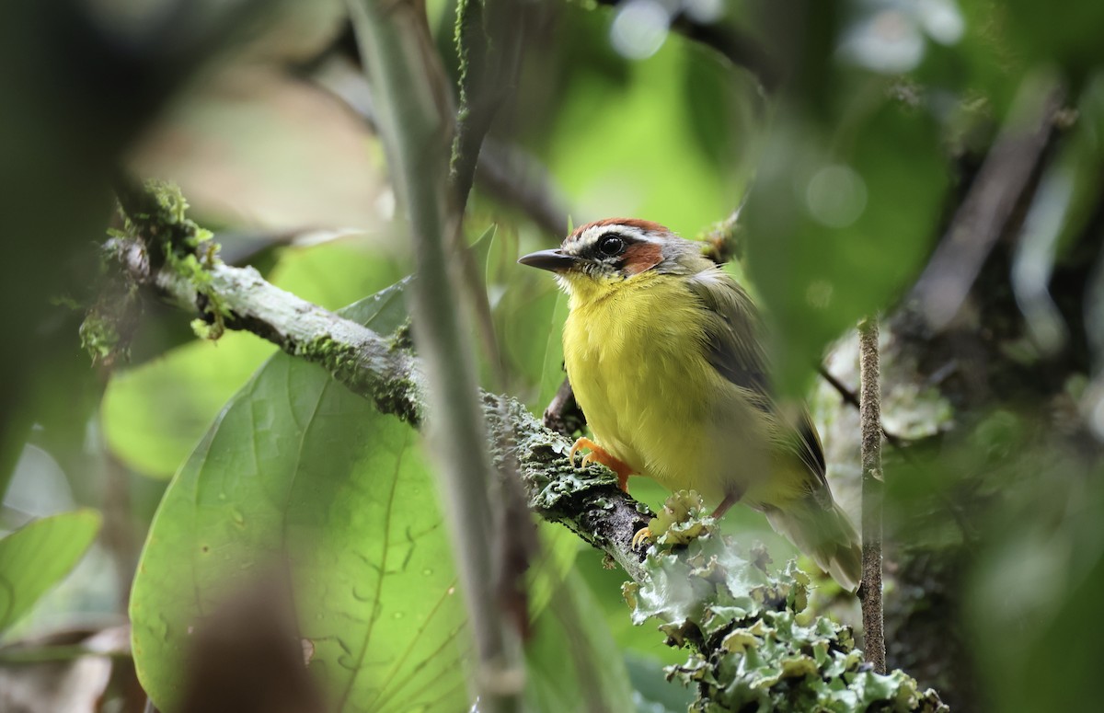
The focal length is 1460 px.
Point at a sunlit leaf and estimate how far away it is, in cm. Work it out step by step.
Location: (841, 224)
Opposite edges: (779, 383), (896, 105)
Size in the image = √((896 − 779)² + (383 − 105)²) = 302 px
Real size ≈ 6.1 cm
Depth = focal length × real size ÷ size in the image = 1460 × 6.1 ÷ 302 = 29.5 cm
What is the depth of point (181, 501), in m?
0.413
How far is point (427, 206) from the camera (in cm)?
26.2
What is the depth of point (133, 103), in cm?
23.4
